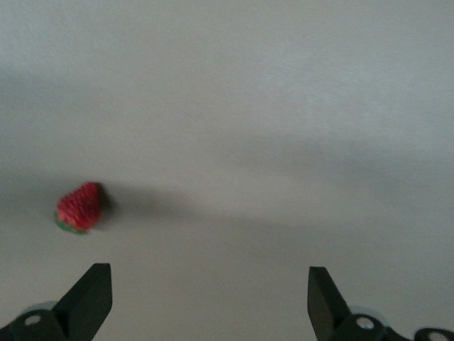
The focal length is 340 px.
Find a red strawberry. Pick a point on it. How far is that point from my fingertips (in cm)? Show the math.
Where the fingertips would meet: pixel (210, 285), depth ≈ 16.4 cm
Red strawberry: pixel (78, 209), depth ≈ 23.4 cm
Forward = object depth − fingertip depth = 23.4 − 16.4 = 7.0 cm
Right of the fingertips ≈ -9.8 cm
Down from the fingertips ≈ -2.7 cm
Straight-line distance = √(forward² + right² + down²) = √(7.0² + (-9.8)² + (-2.7)²) = 12.3 cm
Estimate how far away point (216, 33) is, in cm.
25.2
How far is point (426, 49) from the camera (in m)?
0.279
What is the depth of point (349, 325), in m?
0.104
